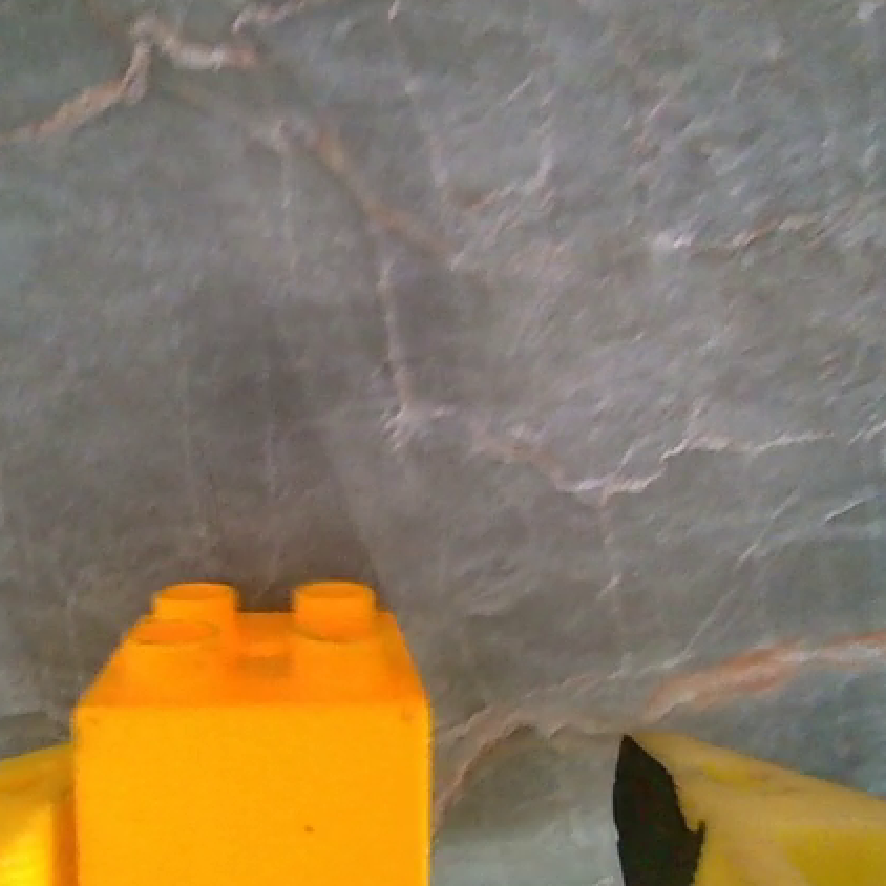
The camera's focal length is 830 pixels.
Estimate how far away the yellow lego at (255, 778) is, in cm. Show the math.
Actual size ≈ 3.1 cm
Edge pixels: (76, 778), (429, 778)
Size in pixels = 429 - 76 = 353 px
Depth = focal length · actual size / size in pixels = 830 · 3.1 / 353 = 7.3 cm
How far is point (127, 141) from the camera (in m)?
0.097
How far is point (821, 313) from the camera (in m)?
0.104
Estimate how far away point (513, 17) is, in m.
0.098
